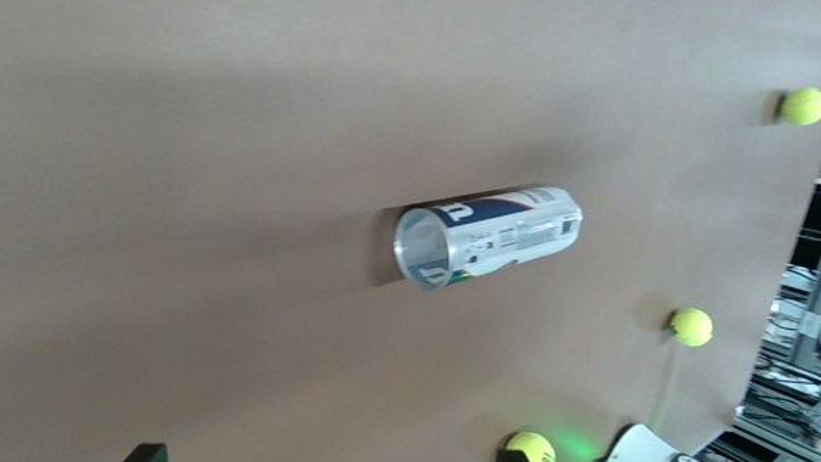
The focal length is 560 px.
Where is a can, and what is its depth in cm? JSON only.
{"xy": [459, 241], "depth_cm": 48.7}
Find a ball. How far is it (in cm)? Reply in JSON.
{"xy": [536, 446], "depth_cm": 75.5}
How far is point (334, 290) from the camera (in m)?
0.51
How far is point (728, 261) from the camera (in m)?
1.12
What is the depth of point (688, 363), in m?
1.16
